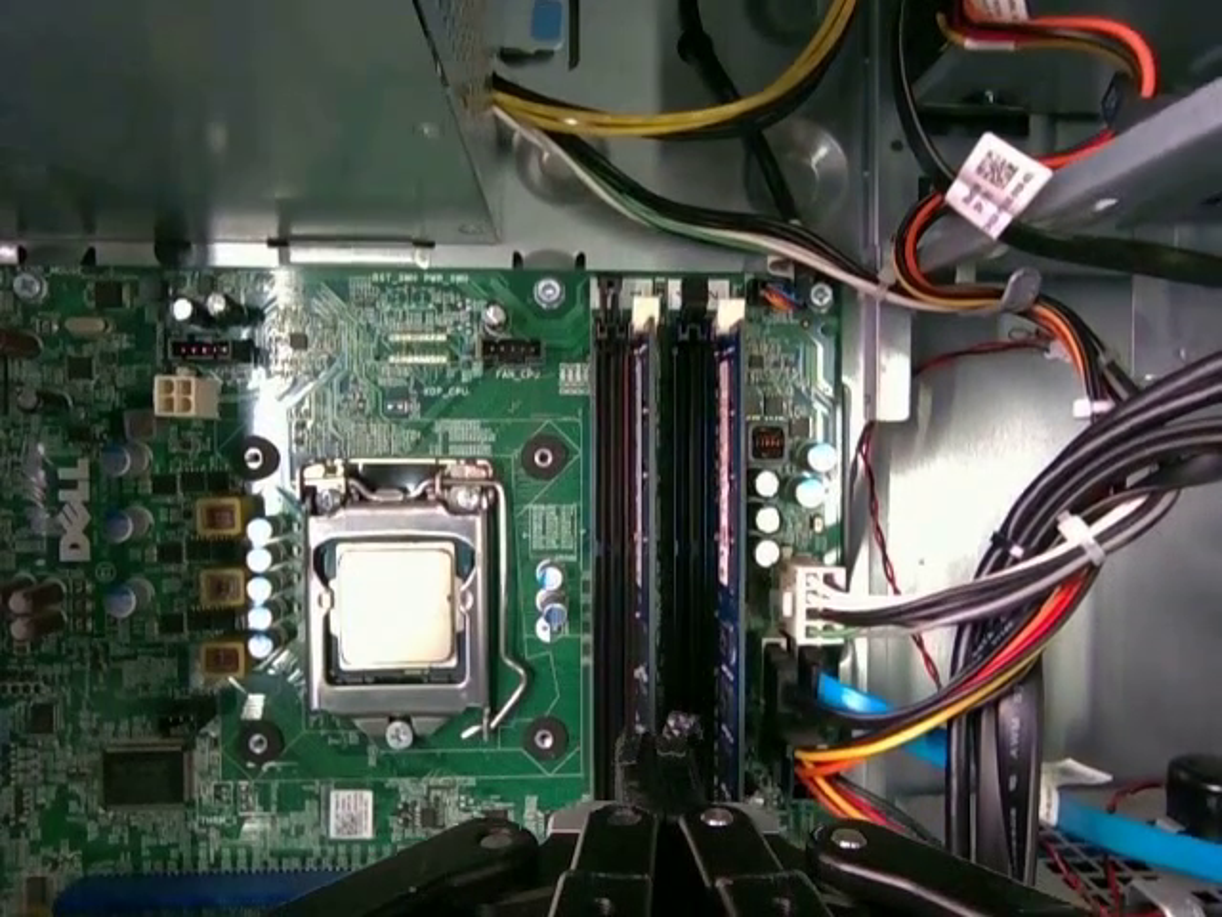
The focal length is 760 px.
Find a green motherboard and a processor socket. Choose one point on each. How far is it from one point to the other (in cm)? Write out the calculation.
Green motherboard: at (382, 342), depth ≈ 19.8 cm
Processor socket: at (394, 614), depth ≈ 19.4 cm
Difference in the image plane ≈ 7.1 cm
Depth difference = 19.8 - 19.4 = 0.4 cm
Straight-line distance = √(difference in the image plane² + depth difference²) = √(7.1² + 0.4²) = 7.1 cm
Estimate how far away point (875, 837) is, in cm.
10.2
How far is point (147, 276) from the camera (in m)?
0.193
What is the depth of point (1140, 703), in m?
0.233
